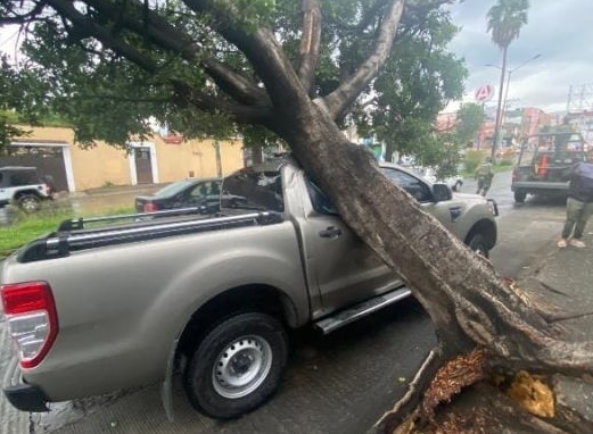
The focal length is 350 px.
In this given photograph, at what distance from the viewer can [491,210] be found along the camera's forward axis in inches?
182

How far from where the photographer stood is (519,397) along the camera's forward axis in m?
2.33

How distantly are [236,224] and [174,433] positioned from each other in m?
1.51

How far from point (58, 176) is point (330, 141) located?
21840 mm

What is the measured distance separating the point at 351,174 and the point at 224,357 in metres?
1.87

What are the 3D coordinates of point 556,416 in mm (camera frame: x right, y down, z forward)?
(1634, 1257, 2170)

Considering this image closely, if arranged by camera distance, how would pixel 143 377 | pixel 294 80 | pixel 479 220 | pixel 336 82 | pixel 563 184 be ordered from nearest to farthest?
pixel 143 377
pixel 294 80
pixel 479 220
pixel 336 82
pixel 563 184

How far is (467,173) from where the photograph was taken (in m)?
26.3

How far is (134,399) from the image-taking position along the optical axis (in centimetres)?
280

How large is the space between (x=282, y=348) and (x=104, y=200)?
17063 millimetres

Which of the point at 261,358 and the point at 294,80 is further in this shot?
the point at 294,80

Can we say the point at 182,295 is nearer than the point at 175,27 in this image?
Yes

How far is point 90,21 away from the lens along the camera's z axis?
127 inches

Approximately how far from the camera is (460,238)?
4235 millimetres

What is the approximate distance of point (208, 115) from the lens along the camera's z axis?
4.20 metres

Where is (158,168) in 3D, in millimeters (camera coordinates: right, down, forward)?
(-9381, -3285, 24378)

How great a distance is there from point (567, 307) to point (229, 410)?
3609 millimetres

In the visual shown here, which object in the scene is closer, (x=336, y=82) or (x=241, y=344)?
(x=241, y=344)

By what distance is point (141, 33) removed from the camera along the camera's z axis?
333cm

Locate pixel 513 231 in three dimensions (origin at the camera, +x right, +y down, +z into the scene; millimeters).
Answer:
(4733, 312, 7624)

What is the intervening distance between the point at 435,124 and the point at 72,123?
22.9 ft

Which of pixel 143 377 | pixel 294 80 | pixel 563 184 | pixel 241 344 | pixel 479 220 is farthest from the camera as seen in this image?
pixel 563 184

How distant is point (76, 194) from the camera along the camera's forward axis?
65.0 feet
